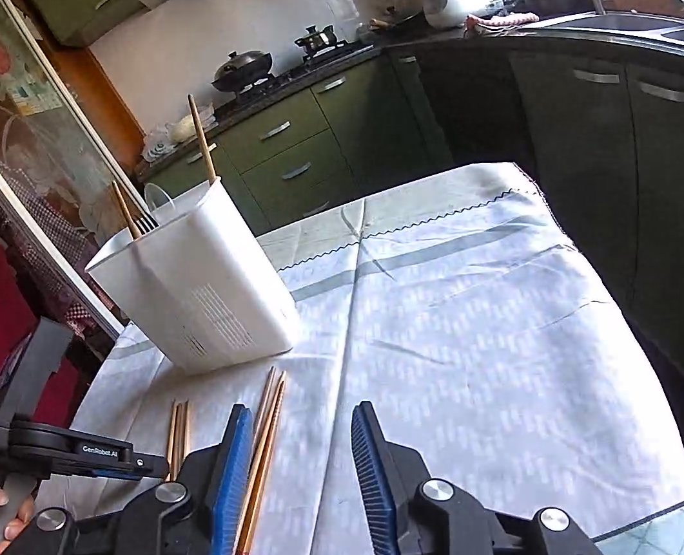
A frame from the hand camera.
- What distance is point x=278, y=192 from the camera at (centimeters)? Roughly is fine. Reply in plain English.
- 184 cm from the camera.
- Give the range difference of point x=302, y=70 relative to point x=513, y=477. I need it in centimeters. Roughly is fine. Reply in plain English.
- Something like 152 cm.
- Point x=370, y=489 from point x=118, y=65, distance (centimeters)? Roughly is fine. Reply in plain English.
- Close to 244 cm.
- Point x=530, y=161 is it farther from camera than point x=383, y=409? Yes or no?
- Yes
